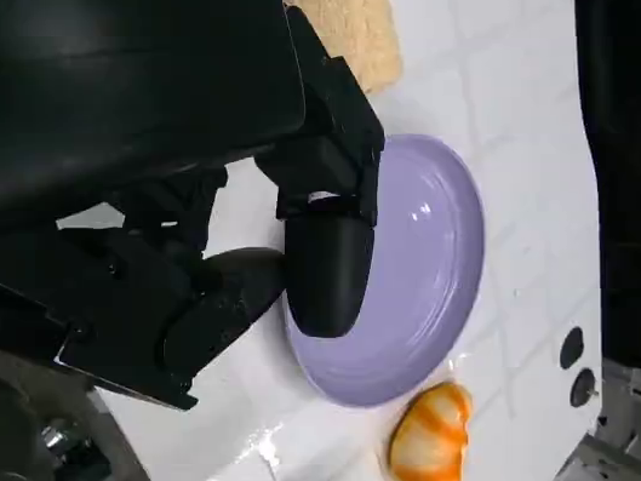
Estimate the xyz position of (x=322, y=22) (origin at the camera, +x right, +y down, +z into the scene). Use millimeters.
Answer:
(1, -106, 232)

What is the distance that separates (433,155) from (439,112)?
4.6 cm

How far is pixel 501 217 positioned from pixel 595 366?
363 millimetres

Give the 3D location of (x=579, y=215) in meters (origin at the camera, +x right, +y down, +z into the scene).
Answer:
(0.297, -0.029, 0.549)

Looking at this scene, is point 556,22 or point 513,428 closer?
point 556,22

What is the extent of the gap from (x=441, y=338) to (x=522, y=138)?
0.674 ft

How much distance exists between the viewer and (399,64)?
0.262 meters

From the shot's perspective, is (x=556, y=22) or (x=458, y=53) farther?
(x=556, y=22)

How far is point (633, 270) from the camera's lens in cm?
83.0

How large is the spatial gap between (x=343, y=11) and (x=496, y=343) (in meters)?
0.372

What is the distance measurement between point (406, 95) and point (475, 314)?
223mm

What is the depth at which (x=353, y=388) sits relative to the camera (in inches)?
13.43

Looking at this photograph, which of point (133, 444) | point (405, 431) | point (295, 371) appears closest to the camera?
point (133, 444)

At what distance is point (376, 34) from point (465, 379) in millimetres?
344

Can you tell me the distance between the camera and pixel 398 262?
0.361 meters

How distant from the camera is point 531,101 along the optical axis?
44.5 cm

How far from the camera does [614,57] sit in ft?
2.366

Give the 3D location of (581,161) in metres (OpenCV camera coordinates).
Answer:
(0.286, -0.087, 0.527)

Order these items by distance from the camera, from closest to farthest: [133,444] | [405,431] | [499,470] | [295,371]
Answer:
[133,444]
[295,371]
[405,431]
[499,470]

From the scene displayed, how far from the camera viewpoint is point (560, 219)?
1.712ft

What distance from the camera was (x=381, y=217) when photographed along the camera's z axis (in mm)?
341

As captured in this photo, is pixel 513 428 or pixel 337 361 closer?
pixel 337 361

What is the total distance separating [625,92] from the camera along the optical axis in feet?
2.384
